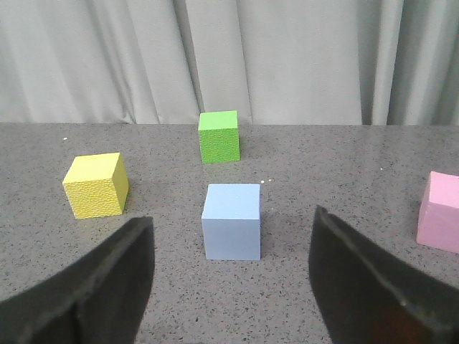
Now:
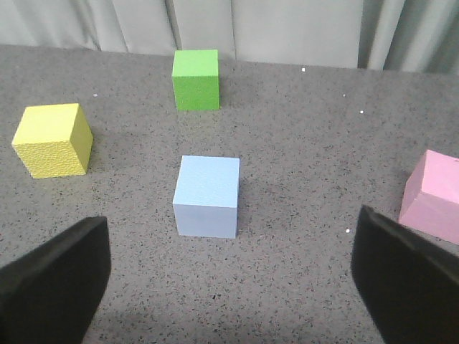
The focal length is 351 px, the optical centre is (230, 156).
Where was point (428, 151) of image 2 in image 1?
[432, 172]
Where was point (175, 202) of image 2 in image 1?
[203, 217]
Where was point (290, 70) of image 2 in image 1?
[302, 129]
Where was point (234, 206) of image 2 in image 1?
[256, 219]
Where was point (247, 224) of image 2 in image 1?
[270, 248]
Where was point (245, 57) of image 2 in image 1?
[261, 122]
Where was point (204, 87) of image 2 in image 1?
[226, 139]
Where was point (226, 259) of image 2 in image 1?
[252, 277]
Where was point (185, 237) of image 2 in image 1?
[212, 261]
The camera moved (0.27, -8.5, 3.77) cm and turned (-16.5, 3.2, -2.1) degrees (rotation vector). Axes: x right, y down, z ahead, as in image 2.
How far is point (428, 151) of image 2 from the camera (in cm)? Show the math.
Same point in image 1: (432, 172)
Lens distortion: small
Without the rotation = (432, 172) rotated by (16.5, -3.2, 2.1) degrees = (412, 77)
Disparity in y = 77 - 151 = -74 px
Pixels from centre = 77 - 156 = -79 px
Depth = (focal length * move down - pixels from centre * move ahead) / disparity = (351 * (-8.5) - (-79) * 3.77) / (-74) = (-2983.5 - (-297.83)) / (-74) = -2685.67 / (-74) = 36.3 cm
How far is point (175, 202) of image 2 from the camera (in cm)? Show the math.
Same point in image 1: (203, 217)
Lens distortion: small
Without the rotation = (203, 217) rotated by (16.5, -3.2, 2.1) degrees = (183, 114)
Disparity in y = 114 - 202 = -88 px
Pixels from centre = 114 - 156 = -42 px
Depth = (focal length * move down - pixels from centre * move ahead) / disparity = (351 * (-8.5) - (-42) * 3.77) / (-88) = (-2983.5 - (-158.34)) / (-88) = -2825.16 / (-88) = 32.1 cm
